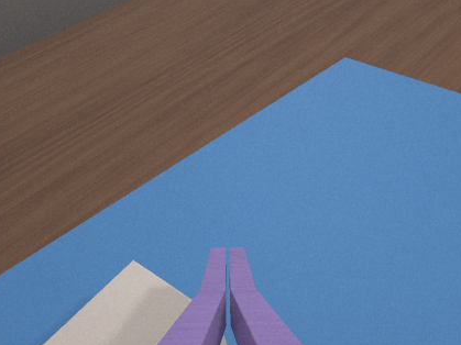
Question: Estimate how far from the lens the block at pixel <123, 342> is. Tell me briefly.
Answer: 15.0 centimeters, roughly.

Question: How far does the hand need to go straight ahead to be even with pixel <445, 114>? Tell me briefly.
Answer: Something like 16.5 centimeters.

Question: Estimate the distance between the fingertips and pixel <167, 42>. Tell me briefly.
Answer: About 36.7 centimeters.

Question: Is the block at pixel <123, 342> leftward or rightward of the gripper? Tell me briefly.
Answer: Left, as far as I can tell.

Question: how much do we translate the arm in the plane perpendicular to the gripper's axis to target pixel <445, 114>
Answer in a sentence.
Answer: 14.8 centimeters to the right and 2.5 centimeters up should do it.

